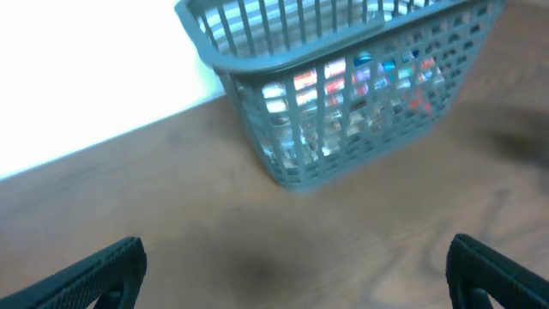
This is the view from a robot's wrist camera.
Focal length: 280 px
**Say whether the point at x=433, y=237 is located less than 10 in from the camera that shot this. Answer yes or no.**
no

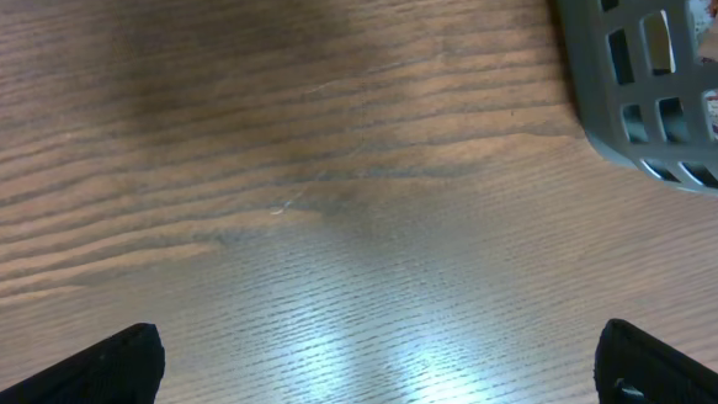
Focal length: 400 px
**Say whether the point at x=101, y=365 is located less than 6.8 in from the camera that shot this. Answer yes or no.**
yes

